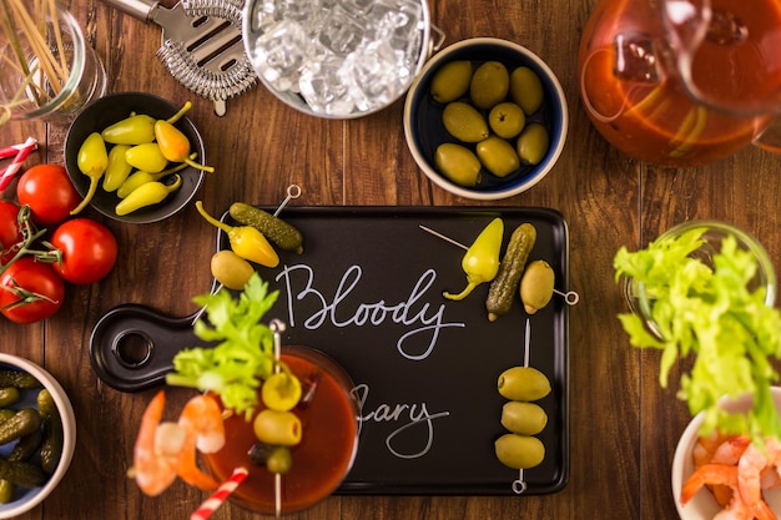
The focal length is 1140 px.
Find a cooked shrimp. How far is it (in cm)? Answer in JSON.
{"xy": [151, 454], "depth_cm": 56.5}
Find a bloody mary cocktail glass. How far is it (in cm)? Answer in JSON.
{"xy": [313, 447], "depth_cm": 64.0}
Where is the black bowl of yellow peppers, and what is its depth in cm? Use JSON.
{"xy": [135, 157], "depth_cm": 70.2}
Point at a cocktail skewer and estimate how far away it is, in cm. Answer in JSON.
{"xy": [520, 473], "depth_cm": 71.3}
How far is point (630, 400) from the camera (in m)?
0.724
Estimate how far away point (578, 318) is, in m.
0.724
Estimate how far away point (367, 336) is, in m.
0.720
